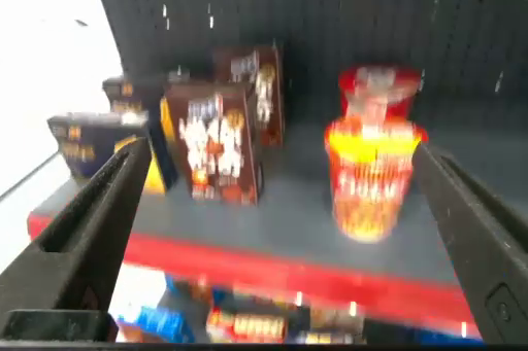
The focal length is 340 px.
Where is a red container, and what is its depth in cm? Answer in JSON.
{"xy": [387, 82], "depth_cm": 44.4}
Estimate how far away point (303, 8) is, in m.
0.49
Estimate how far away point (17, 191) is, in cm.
166.2
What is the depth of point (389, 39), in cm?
48.5
